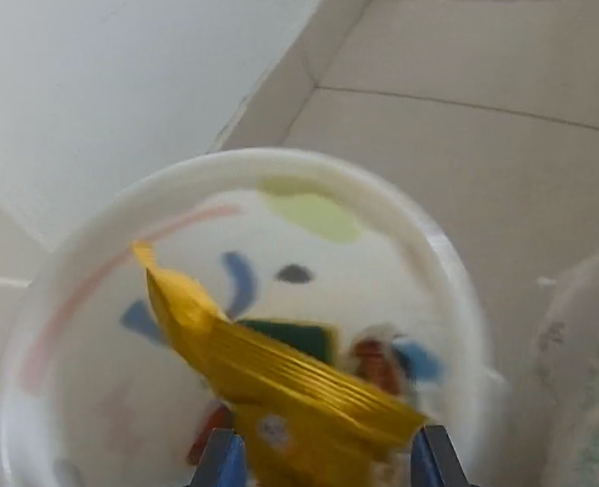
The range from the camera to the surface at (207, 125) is 55 cm.
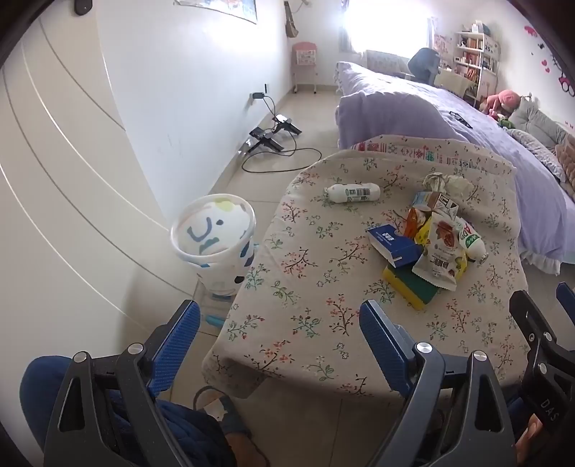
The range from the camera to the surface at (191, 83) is 64 cm.
